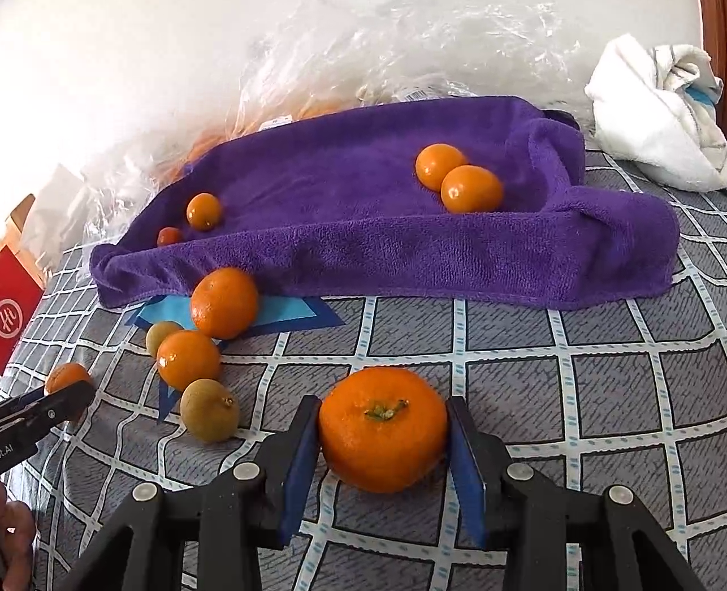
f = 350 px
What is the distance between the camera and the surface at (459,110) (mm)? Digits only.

274

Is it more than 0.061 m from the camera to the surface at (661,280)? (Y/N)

Y

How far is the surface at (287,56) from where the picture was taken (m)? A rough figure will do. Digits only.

0.36

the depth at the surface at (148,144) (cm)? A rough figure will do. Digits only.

39

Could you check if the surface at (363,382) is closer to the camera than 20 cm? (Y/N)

Y

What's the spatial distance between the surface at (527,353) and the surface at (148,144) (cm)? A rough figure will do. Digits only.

51

